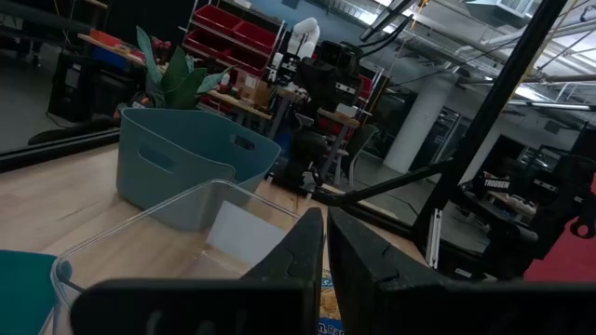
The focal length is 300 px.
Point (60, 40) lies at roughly 329 centimetres from the camera.
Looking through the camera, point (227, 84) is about 329 centimetres away.
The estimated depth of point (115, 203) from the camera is 41 centimetres.
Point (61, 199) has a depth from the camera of 37 centimetres.
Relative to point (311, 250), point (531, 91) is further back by 421 centimetres.
